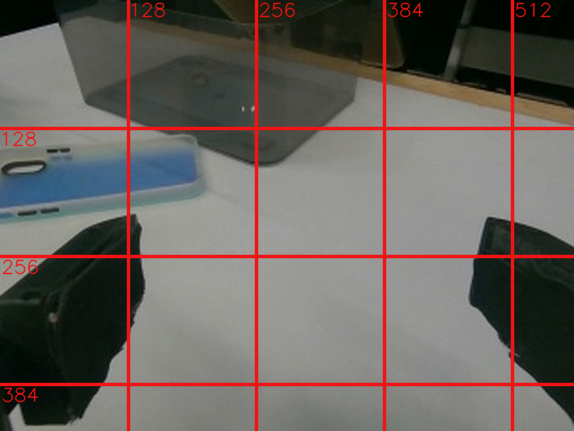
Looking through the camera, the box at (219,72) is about 25.6 cm away.
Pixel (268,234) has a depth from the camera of 23.3 cm.
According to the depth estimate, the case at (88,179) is 26.9 cm from the camera.
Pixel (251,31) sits 22.7 cm from the camera.
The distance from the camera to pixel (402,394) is 16.3 cm.
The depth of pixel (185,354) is 17.2 cm.
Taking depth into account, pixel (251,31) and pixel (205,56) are 4.3 cm apart.
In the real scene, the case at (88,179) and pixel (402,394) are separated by 23.8 cm, point to point.
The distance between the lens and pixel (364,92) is 39.8 cm.
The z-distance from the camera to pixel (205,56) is 25.4 cm.
